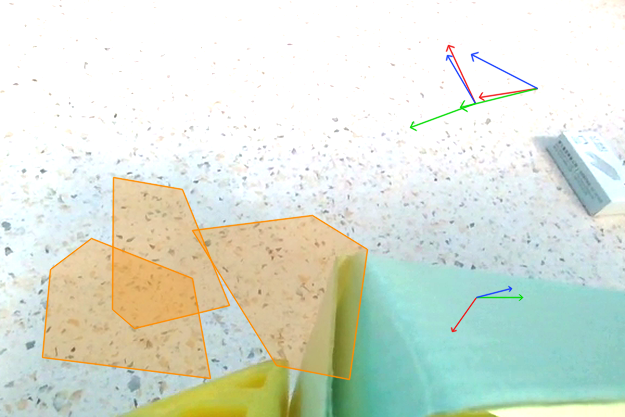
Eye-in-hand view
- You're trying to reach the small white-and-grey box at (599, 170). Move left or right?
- Right!
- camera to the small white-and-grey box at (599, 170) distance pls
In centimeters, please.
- I'd estimate 25.0 cm.
